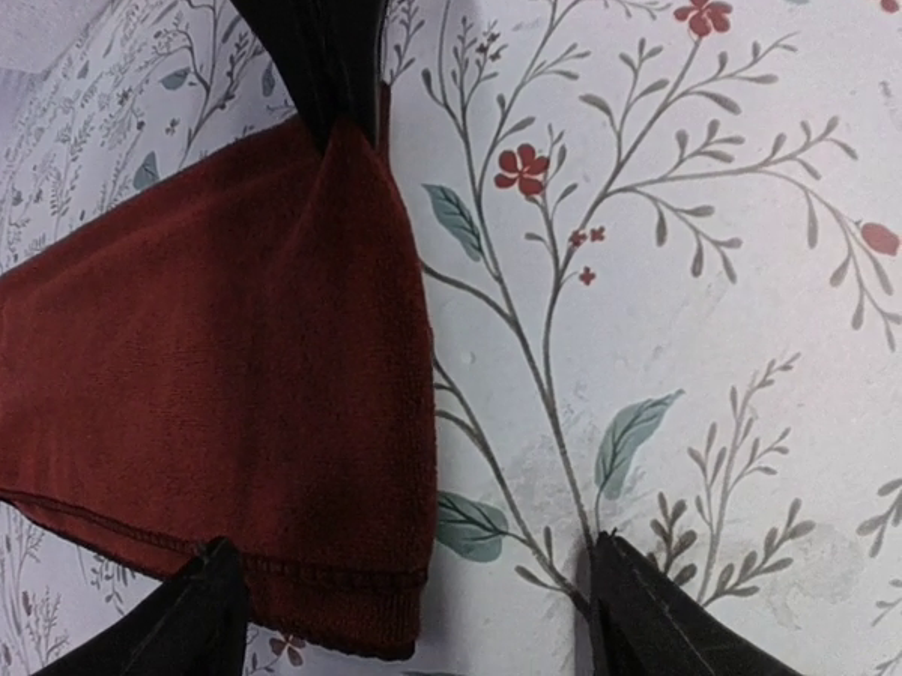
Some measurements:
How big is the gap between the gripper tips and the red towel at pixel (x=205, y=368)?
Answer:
Roughly 9.7 centimetres.
